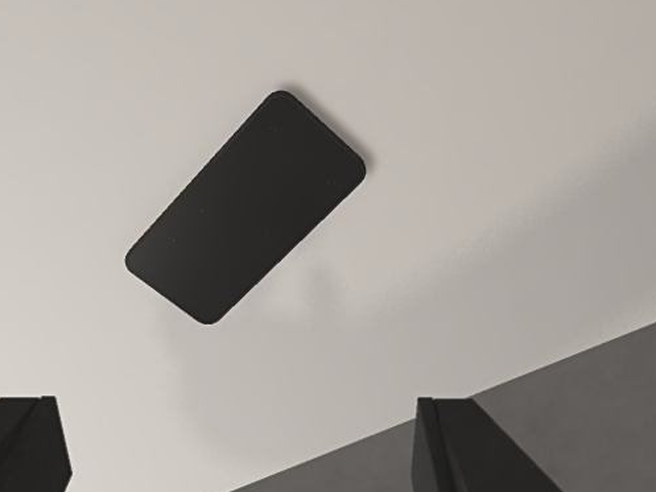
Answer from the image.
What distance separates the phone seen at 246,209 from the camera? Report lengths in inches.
15.8
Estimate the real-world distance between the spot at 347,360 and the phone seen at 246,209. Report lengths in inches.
5.4
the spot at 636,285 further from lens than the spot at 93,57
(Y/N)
Y
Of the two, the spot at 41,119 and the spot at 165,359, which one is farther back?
spot at 165,359
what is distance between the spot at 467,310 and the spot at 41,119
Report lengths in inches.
11.8
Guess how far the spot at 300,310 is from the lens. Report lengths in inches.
17.5
